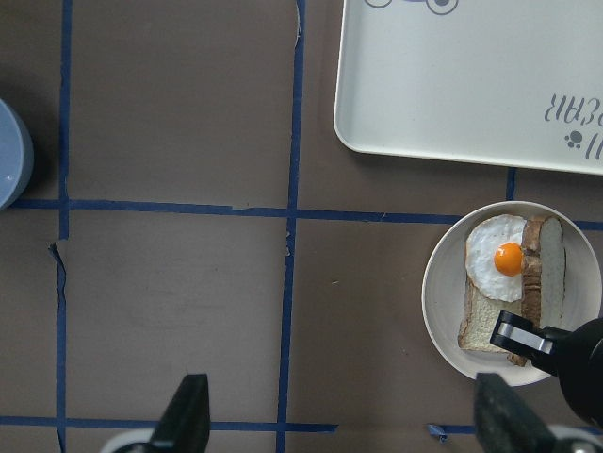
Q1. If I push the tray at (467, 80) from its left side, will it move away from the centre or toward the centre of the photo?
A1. away from the centre

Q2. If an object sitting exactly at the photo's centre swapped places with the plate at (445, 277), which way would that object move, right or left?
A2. right

